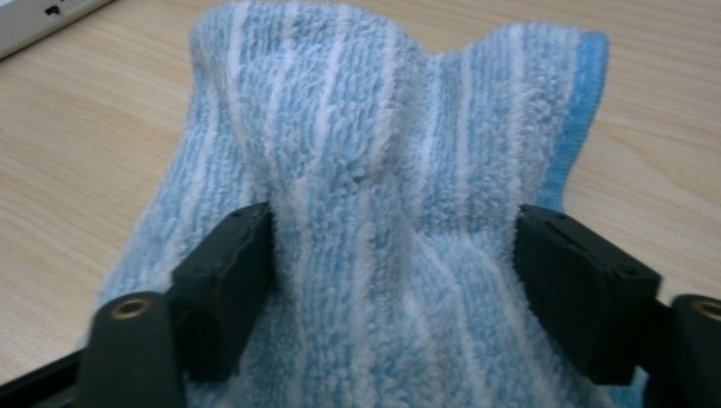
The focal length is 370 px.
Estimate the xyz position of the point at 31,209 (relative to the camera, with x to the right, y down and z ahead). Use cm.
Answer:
(-10.8, 0.2, 12.1)

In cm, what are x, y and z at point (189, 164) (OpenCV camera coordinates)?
(-5.0, -1.2, 11.0)

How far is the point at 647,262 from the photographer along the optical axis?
4.45 inches

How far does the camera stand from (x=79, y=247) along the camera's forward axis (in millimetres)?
115

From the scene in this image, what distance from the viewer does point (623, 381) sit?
0.221 ft

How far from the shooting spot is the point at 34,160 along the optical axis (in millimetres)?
131

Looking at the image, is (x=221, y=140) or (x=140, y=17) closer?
(x=221, y=140)

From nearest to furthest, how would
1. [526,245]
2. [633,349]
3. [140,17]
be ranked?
[633,349], [526,245], [140,17]

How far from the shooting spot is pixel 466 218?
0.095m

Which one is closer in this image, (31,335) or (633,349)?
(633,349)

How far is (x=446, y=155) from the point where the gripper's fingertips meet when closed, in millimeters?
30

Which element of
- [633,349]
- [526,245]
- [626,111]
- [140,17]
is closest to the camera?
[633,349]

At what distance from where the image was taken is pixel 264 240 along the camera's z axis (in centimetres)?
8.6

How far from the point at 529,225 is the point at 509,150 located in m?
0.019

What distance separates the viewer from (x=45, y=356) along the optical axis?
0.100 metres

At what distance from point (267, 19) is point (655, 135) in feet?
0.460

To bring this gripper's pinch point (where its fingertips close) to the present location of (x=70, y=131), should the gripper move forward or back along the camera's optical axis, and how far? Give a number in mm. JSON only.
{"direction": "forward", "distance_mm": 25}

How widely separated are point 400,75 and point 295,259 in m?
0.052

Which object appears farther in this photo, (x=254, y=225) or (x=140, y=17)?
(x=140, y=17)

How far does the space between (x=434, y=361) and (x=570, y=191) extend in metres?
0.082

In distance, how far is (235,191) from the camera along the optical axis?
0.102 meters

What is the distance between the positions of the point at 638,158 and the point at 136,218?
6.77 inches

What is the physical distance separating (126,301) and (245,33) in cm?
7.1

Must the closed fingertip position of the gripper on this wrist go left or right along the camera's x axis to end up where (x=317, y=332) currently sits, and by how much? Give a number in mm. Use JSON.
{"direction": "left", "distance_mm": 18}

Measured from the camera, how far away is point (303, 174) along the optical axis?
0.086 metres

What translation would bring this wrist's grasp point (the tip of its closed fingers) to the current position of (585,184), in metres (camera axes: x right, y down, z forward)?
(0.069, -0.015, 0.014)

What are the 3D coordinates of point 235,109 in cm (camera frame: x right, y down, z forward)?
(-3.2, -2.5, 9.6)
